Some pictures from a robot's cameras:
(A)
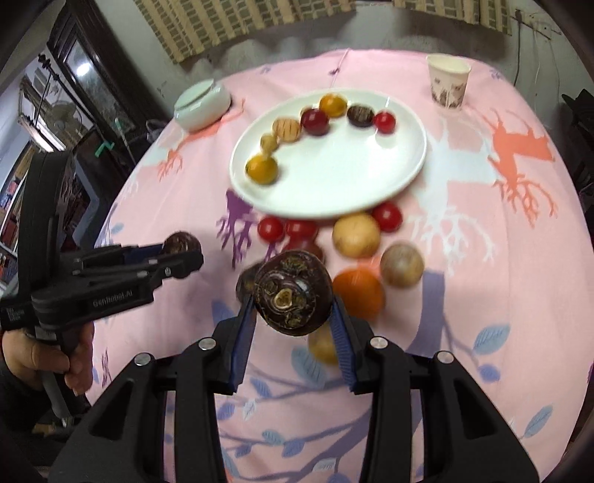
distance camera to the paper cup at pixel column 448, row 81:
20.9 centimetres
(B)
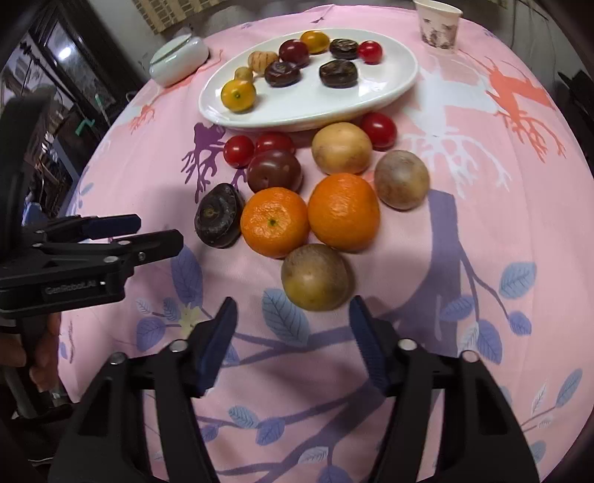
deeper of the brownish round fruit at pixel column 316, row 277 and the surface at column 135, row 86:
the surface at column 135, row 86
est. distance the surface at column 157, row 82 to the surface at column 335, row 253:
52.4 centimetres
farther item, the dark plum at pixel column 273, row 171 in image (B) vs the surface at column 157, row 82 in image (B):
the surface at column 157, row 82 in image (B)
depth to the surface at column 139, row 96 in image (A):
96.1 centimetres
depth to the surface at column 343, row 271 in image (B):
12.8 centimetres
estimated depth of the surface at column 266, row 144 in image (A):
29.8 centimetres
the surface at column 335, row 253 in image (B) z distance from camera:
13.1 centimetres
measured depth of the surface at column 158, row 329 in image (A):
24.8 centimetres
